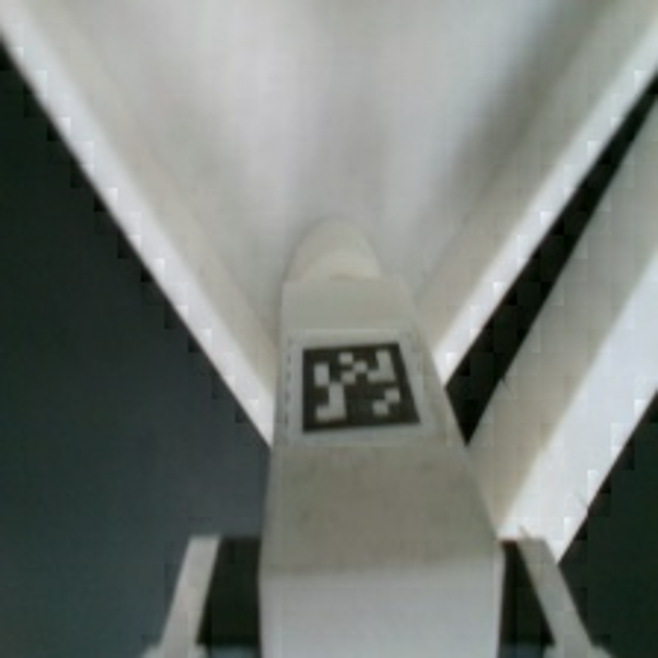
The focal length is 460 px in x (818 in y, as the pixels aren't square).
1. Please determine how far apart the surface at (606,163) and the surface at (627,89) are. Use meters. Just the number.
0.027
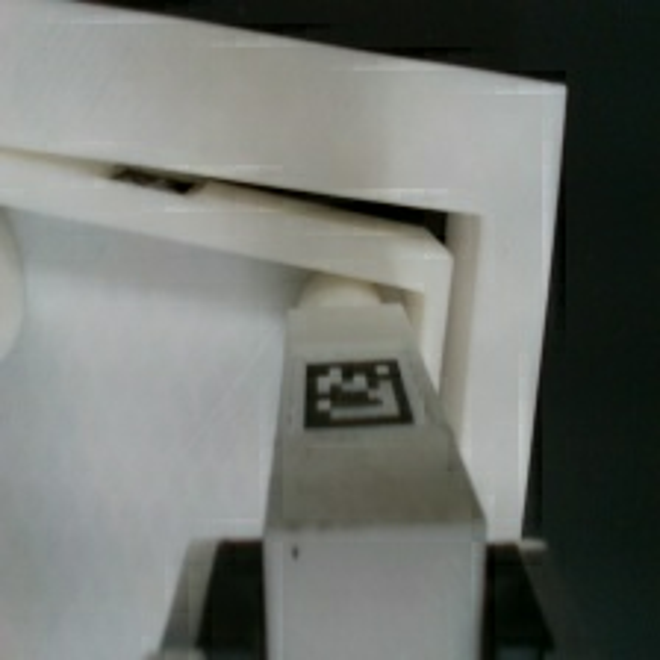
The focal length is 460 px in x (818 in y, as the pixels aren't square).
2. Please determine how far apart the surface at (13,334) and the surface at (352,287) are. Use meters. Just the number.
0.106
